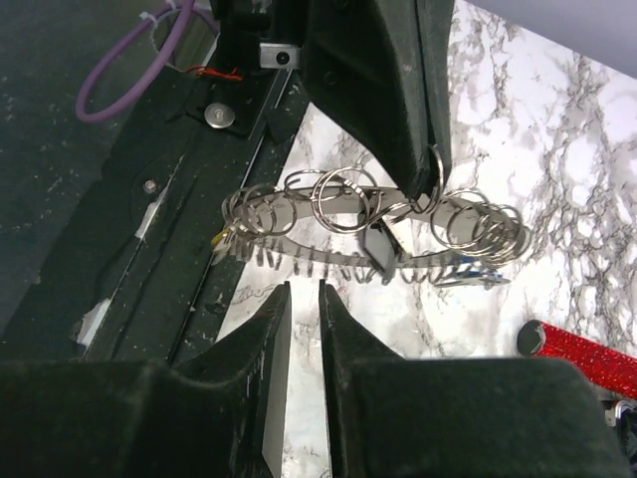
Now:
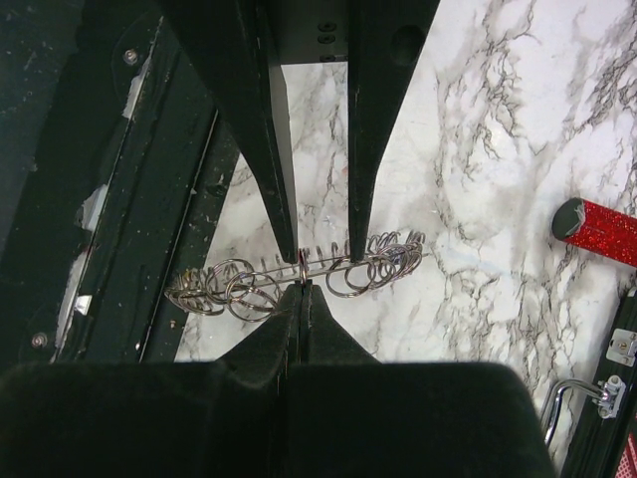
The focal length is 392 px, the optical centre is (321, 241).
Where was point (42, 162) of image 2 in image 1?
[46, 275]
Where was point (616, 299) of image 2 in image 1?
hidden
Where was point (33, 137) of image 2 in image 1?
[42, 252]
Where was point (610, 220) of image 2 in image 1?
[566, 339]
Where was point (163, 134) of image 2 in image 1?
[171, 254]
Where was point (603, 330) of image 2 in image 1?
hidden
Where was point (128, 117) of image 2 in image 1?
[140, 237]
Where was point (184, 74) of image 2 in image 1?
[196, 203]
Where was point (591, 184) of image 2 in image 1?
[542, 309]
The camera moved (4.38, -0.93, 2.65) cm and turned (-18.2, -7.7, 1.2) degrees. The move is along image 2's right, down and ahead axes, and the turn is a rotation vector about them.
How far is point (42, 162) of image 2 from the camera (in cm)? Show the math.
Match in image 1: (46, 275)
Lens distortion: small
With the camera's turn undone = (46, 275) rotated by (18.2, 7.7, -1.2) degrees = (113, 156)
Parallax in x = 113 - 42 = 71 px
Pixels from centre = 113 - 321 = -208 px
Depth = (focal length * move right - pixels from centre * move ahead) / parallax = (392 * 4.38 - (-208) * 2.65) / 71 = (1716.96 - (-551.2)) / 71 = 2268.16 / 71 = 31.9 cm
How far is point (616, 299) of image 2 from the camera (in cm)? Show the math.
Match in image 1: hidden, so can't triangulate
Depth by eye ~ 35.5 cm
